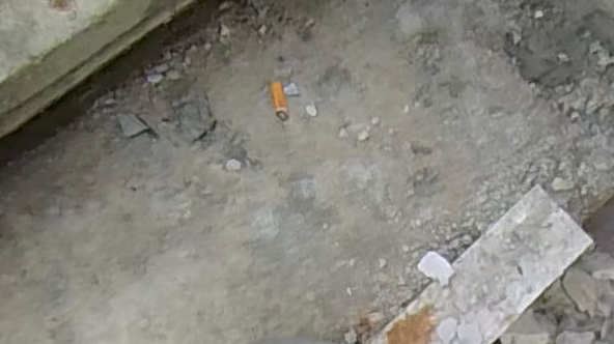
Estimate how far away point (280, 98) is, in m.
0.55
